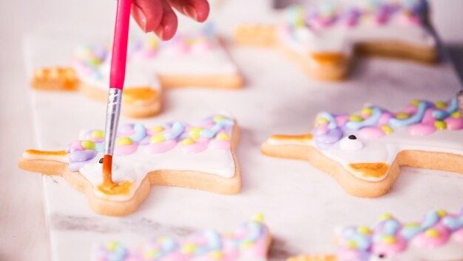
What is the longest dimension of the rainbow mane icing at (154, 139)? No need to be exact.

81 mm

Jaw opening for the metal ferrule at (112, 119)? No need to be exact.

6 mm

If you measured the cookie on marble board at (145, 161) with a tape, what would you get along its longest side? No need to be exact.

100 mm

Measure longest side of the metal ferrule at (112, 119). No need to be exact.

30 mm

